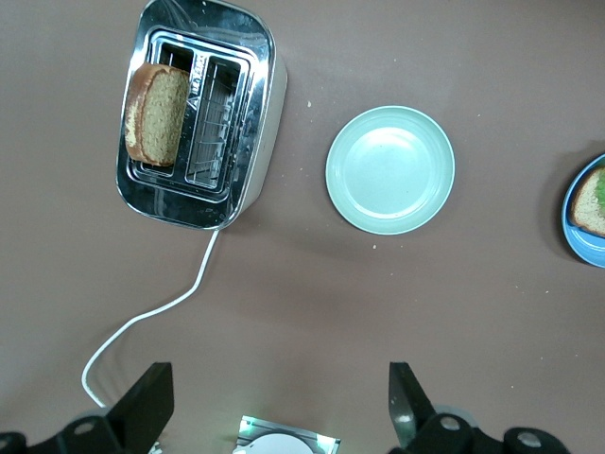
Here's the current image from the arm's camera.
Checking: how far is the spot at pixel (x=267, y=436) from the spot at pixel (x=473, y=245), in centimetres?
51.8 cm
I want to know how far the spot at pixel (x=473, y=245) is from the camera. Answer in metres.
0.613 m
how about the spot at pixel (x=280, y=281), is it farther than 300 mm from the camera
Yes
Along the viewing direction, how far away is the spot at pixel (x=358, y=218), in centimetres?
59.2 cm
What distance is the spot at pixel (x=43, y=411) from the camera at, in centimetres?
71.4 cm
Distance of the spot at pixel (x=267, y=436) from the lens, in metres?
0.697 m
